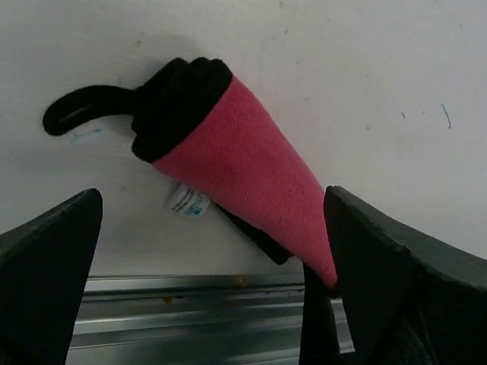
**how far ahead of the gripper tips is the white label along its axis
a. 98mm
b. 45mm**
b.

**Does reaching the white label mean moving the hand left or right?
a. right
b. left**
b.

